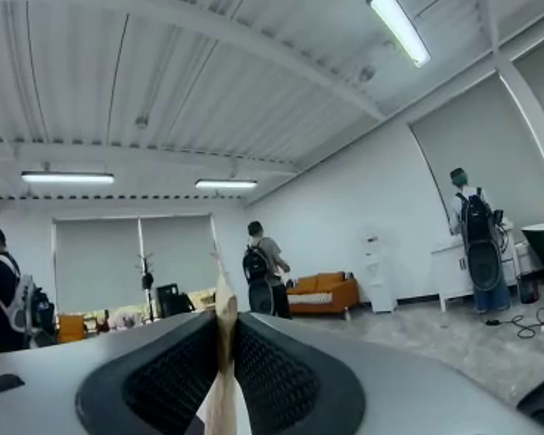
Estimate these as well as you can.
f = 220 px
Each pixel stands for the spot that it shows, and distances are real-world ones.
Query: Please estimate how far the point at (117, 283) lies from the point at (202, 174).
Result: Estimated: 273 cm.
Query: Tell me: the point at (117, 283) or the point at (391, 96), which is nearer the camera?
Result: Should be the point at (391, 96).
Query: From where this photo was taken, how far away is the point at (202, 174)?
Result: I'd estimate 388 cm.
